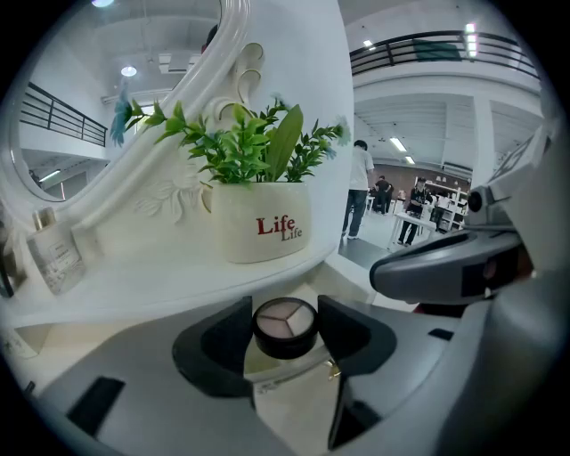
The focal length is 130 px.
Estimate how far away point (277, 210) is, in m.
0.123
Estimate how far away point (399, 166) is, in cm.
335.1
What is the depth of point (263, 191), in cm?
11.3
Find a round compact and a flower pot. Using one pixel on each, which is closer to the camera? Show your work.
Round compact: at (286, 328), depth ~ 7.9 cm
Flower pot: at (262, 222), depth ~ 11.9 cm
Comparison: 7.9 < 11.9
Closer to the camera: round compact
